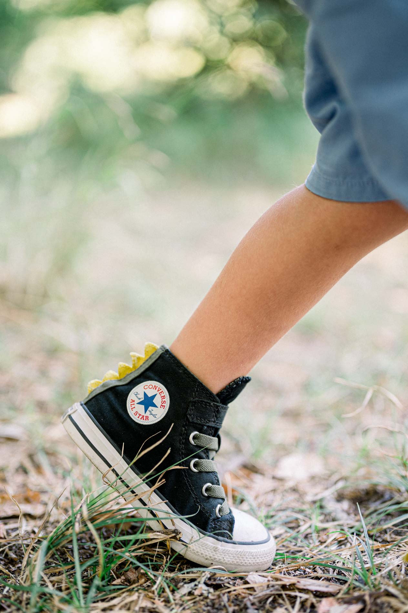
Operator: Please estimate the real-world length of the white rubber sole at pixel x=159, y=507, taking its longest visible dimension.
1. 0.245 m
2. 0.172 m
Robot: 2.
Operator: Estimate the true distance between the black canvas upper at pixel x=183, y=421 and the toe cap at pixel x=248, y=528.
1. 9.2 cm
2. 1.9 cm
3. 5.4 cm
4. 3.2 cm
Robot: 1.
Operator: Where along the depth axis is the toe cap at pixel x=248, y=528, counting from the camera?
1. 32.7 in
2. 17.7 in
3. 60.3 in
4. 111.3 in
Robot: 2.
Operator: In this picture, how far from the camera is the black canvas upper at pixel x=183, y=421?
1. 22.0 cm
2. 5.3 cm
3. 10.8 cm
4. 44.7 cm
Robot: 4.
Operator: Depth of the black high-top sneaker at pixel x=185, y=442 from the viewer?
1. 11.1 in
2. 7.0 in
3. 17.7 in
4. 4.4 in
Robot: 3.
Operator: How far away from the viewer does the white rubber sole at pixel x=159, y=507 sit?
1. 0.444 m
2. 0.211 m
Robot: 1.
